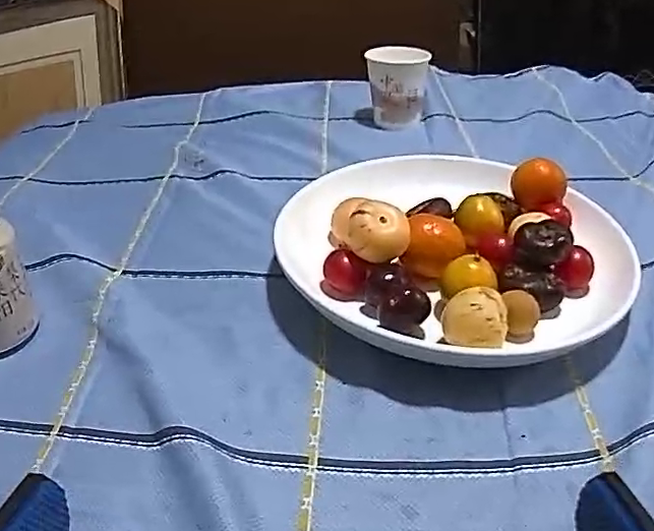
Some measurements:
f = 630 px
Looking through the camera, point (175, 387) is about 351 millimeters away.
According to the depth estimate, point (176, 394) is 345 millimeters from the camera.
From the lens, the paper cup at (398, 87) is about 663 millimeters away.
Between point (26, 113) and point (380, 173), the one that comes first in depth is point (380, 173).
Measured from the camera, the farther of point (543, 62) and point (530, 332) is point (543, 62).
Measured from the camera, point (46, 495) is 98 millimeters away.
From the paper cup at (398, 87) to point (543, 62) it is 947 millimeters.
